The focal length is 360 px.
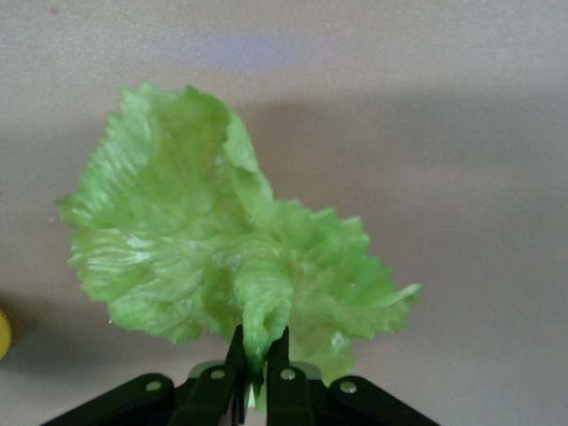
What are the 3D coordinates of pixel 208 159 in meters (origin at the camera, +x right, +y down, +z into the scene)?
(-0.025, -0.018, 0.122)

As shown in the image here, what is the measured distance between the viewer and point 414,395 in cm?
19.5

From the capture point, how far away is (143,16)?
131 mm

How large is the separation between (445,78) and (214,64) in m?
0.09

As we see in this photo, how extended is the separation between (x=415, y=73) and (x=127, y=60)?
0.11 m

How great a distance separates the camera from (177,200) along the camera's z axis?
12.8cm

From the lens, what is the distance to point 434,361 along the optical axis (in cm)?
18.7

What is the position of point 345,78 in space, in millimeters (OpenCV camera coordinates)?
(24, -52, 139)

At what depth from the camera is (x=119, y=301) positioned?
0.14m

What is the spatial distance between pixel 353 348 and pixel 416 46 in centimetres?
14.0

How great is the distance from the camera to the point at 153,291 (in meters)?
0.14

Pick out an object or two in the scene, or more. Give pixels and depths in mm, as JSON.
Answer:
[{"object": "lettuce", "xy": [210, 251], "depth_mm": 138}]

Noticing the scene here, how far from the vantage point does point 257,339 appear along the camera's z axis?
13.1cm

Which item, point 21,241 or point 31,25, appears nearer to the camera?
point 31,25

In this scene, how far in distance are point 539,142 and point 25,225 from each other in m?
0.22

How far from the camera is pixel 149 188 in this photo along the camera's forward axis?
0.12m

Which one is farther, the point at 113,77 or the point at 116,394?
the point at 113,77

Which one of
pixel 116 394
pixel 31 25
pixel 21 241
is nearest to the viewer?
pixel 116 394
